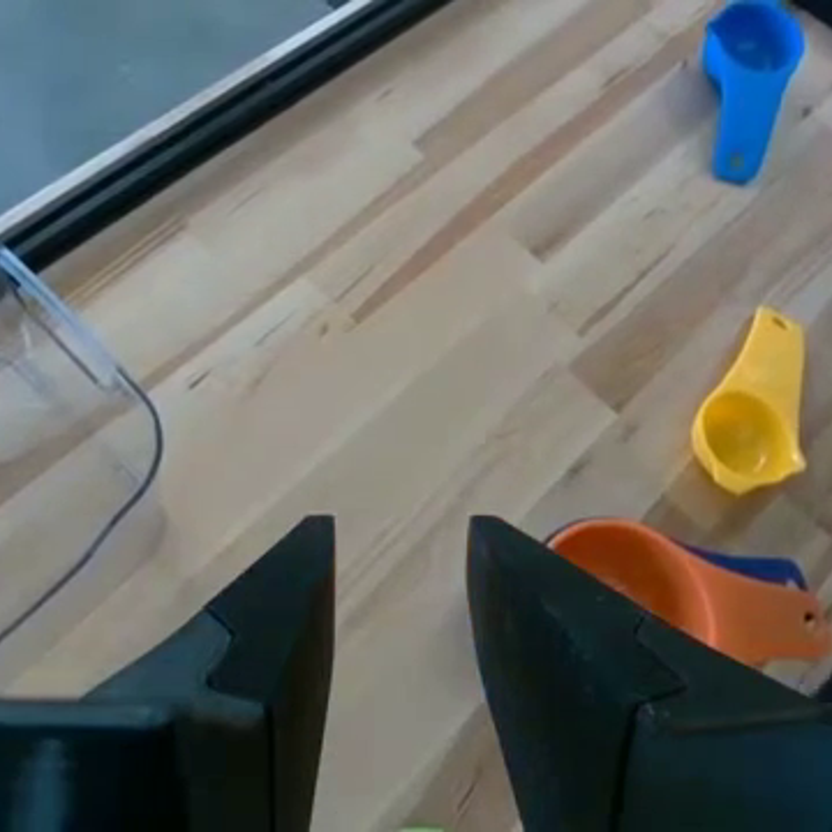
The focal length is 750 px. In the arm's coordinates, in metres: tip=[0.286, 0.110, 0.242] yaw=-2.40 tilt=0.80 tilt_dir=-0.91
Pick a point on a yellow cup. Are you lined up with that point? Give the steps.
Yellow cup: at (747, 417)
Going straight down, the gripper lands at: (317, 707)
Gap right in the picture ≈ 0.228 m
Gap up in the picture ≈ 0.147 m
Picture right, in the arm's axes = (cos(yaw), sin(yaw)) = (cos(-2.40), sin(-2.40)) = (-0.737, -0.675)
Picture up, in the arm's axes = (-sin(yaw), cos(yaw)) = (0.675, -0.737)
Move = gap right · picture right + gap up · picture up = 0.228 · (-0.737, -0.675) + 0.147 · (0.675, -0.737) = (-0.069, -0.262) m
Target = tip + move = (0.286, 0.110) + (-0.069, -0.262) = (0.217, -0.152) m
Distance to move = √((-0.069)² + (-0.262)²) = 0.271 m
Lined up (within 0.02 m)? 0.271 ≥ 0.02, so no
